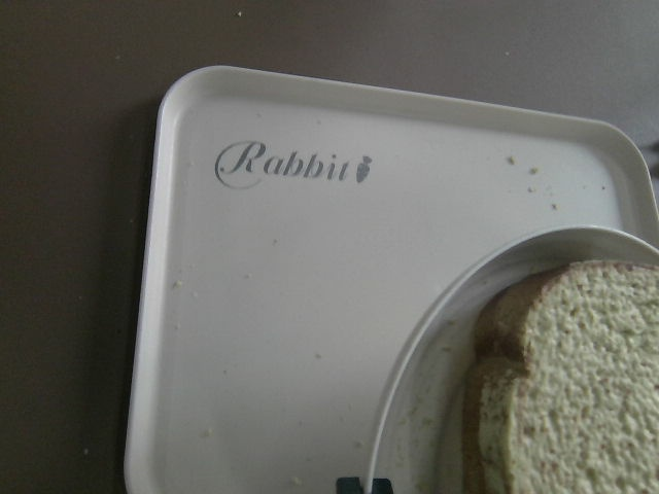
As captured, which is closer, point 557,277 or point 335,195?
point 557,277

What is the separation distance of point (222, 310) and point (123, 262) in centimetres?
5.2

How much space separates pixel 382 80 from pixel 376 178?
0.068 metres

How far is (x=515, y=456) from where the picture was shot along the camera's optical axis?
5.67 inches

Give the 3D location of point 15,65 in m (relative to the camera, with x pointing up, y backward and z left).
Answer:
(0.094, -0.243, 0.160)

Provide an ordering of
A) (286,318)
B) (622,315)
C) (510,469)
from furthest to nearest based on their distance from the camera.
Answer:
1. (286,318)
2. (622,315)
3. (510,469)

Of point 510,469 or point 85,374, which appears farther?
point 85,374

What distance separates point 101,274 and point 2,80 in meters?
0.113

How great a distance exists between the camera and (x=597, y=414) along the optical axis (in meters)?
0.154

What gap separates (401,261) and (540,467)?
0.136 m

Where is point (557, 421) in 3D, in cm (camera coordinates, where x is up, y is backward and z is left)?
(-5.4, -15.0, -7.1)

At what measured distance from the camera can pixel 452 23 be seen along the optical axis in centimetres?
32.6

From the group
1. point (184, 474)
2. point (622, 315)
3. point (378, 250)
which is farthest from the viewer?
point (378, 250)

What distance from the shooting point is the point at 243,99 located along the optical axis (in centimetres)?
26.7

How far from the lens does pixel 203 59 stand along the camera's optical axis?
10.67 inches

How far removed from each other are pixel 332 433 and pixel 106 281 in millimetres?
129

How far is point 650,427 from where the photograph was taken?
0.157 m

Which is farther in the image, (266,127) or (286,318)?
(266,127)

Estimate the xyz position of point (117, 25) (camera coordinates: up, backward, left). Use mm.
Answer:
(124, -263, 117)

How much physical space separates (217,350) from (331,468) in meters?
0.077

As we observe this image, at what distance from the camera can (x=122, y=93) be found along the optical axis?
0.253 metres

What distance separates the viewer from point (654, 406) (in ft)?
0.519

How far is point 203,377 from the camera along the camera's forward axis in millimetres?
223
